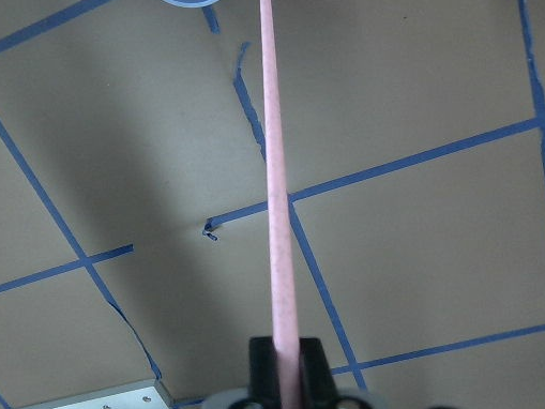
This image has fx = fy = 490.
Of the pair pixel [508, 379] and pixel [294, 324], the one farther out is pixel [508, 379].
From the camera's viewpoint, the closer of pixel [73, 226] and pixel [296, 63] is pixel [296, 63].
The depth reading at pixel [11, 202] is 20.4 inches.
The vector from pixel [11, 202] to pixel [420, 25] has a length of 17.4 inches.
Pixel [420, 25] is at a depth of 16.2 inches.
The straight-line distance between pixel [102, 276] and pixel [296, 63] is 12.8 inches.
